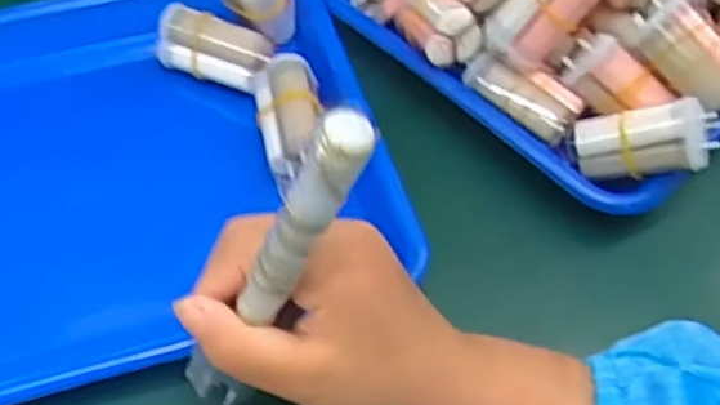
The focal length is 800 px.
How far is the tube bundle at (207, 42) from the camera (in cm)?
47.7
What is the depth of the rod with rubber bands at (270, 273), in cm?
28.8
